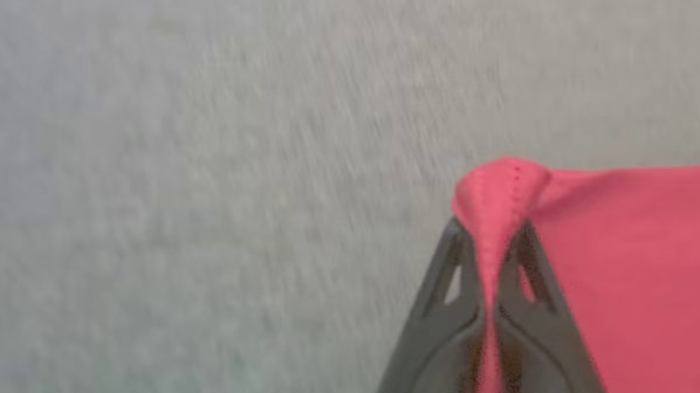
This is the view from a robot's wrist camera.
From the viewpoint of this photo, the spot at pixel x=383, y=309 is 126mm away.
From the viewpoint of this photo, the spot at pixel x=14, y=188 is 142mm away.
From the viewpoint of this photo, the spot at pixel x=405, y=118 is 156mm away.
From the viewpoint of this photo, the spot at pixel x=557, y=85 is 166mm away.
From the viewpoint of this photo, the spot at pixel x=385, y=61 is 168mm away.
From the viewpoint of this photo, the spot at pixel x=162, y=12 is 176mm away.
